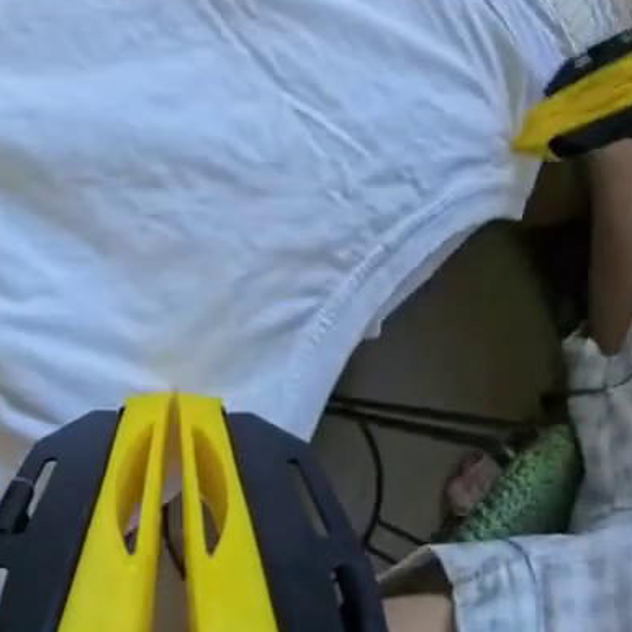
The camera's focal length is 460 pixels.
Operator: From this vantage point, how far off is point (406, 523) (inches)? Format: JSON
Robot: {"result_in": 42.9}
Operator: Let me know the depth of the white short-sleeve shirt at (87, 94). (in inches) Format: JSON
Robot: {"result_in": 8.4}
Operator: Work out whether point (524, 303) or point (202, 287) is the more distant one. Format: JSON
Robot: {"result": "point (524, 303)"}
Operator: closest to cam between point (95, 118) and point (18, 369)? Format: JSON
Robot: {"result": "point (18, 369)"}
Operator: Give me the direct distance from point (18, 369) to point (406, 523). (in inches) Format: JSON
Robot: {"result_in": 43.3}
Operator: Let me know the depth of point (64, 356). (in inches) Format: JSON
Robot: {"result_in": 7.4}
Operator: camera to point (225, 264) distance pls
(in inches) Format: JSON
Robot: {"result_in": 9.6}
